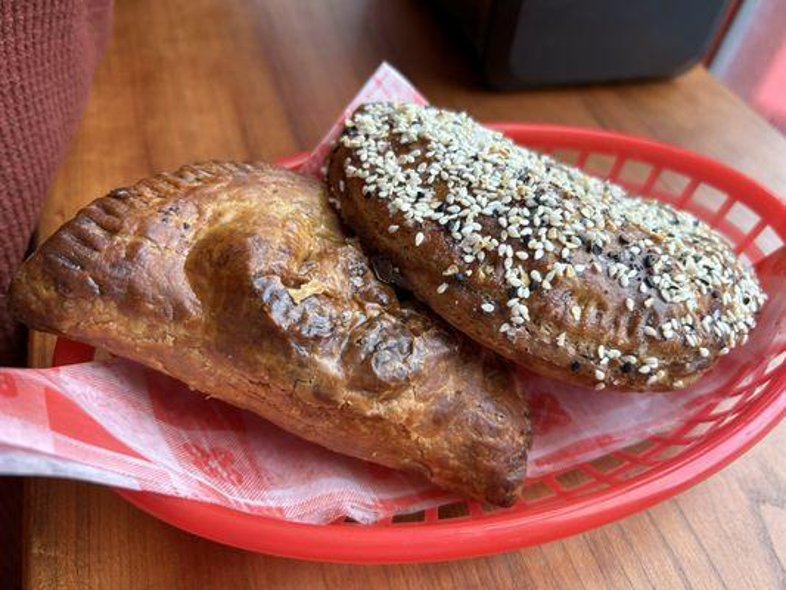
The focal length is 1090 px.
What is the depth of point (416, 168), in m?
0.34
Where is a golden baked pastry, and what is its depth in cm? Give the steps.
Position in the image: (280, 322)
Edges: (68, 224), (528, 441)
Apparent span = sqrt((528 - 68)^2 + (441 - 224)^2) = 509 px
True span: about 14.5 cm
Distance from the camera = focal length * true span / apparent span = 1090 * 14.5 / 509 = 31.1 cm
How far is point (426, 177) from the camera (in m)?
0.34
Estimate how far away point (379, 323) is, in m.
0.32
